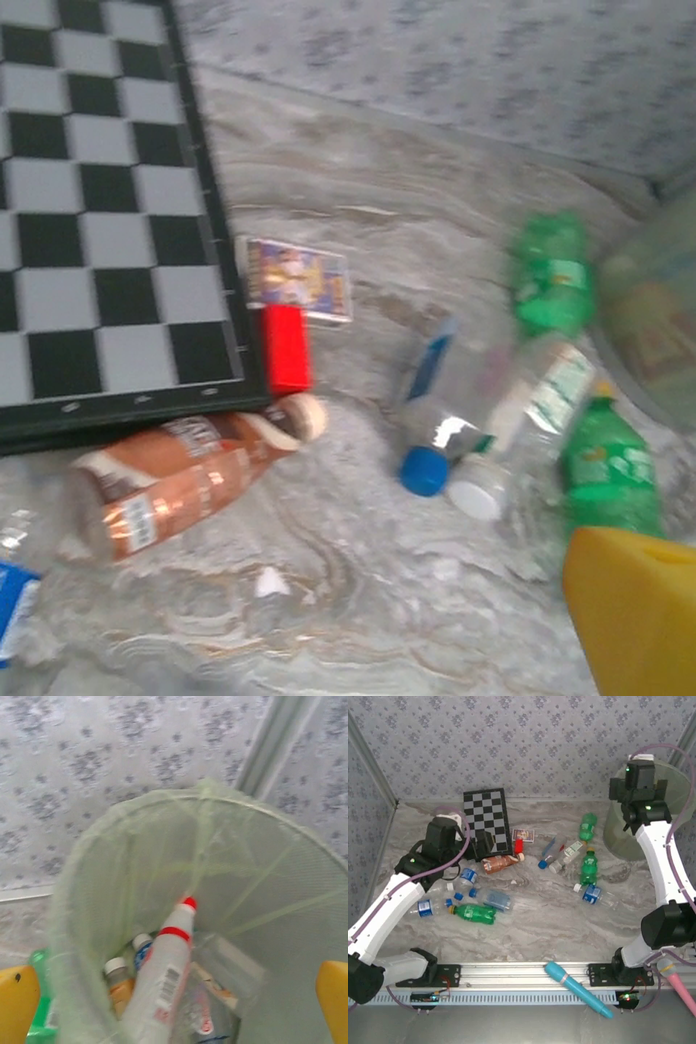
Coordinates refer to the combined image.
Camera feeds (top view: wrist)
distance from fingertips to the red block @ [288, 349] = 0.294 m
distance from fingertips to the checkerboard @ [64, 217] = 0.309 m
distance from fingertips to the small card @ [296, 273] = 0.348 m
